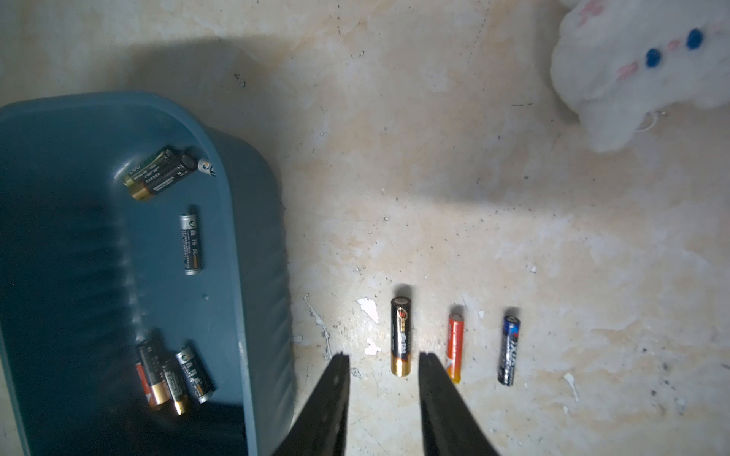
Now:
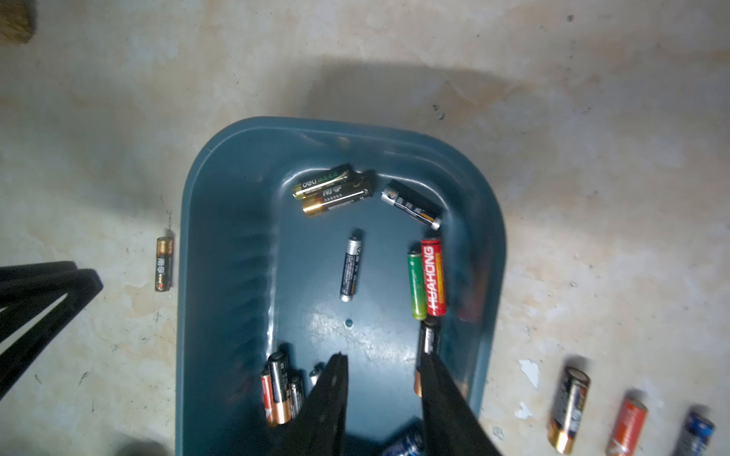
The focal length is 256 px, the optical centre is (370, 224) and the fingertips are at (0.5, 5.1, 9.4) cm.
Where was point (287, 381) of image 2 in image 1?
[159, 363]
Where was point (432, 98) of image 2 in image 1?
[232, 68]
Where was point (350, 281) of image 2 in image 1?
[190, 255]
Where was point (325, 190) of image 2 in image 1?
[147, 172]
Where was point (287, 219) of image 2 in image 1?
[128, 208]
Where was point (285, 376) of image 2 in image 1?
[156, 359]
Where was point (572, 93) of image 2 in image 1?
[346, 40]
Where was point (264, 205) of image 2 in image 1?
[100, 198]
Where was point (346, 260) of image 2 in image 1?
[182, 236]
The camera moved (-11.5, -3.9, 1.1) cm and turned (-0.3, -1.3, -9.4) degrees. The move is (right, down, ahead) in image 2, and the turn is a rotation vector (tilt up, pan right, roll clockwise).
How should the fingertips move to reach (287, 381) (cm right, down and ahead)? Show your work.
Match in image 1: (159, 363)
Lens distortion: small
Corrected for the turn = (159, 363) rotated by (0.3, 1.3, 9.4) degrees = (150, 324)
Parallax in x = 150 − 287 = -137 px
Pixels from centre = 150 − 370 = -220 px
Depth = (focal length × move right − pixels from centre × move ahead) ÷ parallax = (256 × (-11.5) − (-220) × 1.1) ÷ (-137) = (-2944 − (-242)) ÷ (-137) = -2702 ÷ (-137) = 19.7 cm
Right of the camera ≈ -6.4 cm
Down from the camera ≈ 11.3 cm
Offset = (right, down, depth) − fingertips = (-6.4, 11.3, 19.7) − (0.5, 5.1, 9.4) = (-6.9, 6.2, 10.3) cm
If I closed now, would that point be between the fingertips? no
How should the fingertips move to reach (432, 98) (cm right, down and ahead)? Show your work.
Match in image 1: (232, 68)
Lens distortion: small
Corrected for the turn = (232, 68) rotated by (0.3, 1.3, 9.4) degrees = (266, 48)
Parallax in x = 266 − 432 = -166 px
Pixels from centre = 266 − 370 = -104 px
Depth = (focal length × move right − pixels from centre × move ahead) ÷ parallax = (256 × (-11.5) − (-104) × 1.1) ÷ (-166) = (-2944 − (-114.4)) ÷ (-166) = -2829.6 ÷ (-166) = 17.0 cm
Right of the camera ≈ 4.1 cm
Down from the camera ≈ -7.8 cm
Offset = (right, down, depth) − fingertips = (4.1, -7.8, 17.0) − (0.5, 5.1, 9.4) = (3.6, -12.9, 7.6) cm
If I closed now, would that point be between the fingertips? no
